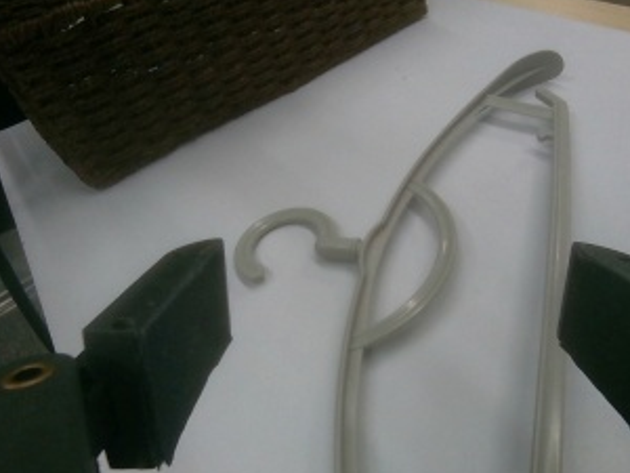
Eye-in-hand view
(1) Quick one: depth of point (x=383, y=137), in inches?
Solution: 13.5 inches
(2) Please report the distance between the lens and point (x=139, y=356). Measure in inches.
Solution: 2.7 inches
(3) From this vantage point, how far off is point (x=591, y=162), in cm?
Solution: 27.8 centimeters
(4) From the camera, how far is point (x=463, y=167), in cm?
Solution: 30.2 centimeters
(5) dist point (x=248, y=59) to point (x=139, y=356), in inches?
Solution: 14.1 inches
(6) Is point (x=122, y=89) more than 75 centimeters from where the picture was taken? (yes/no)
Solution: no
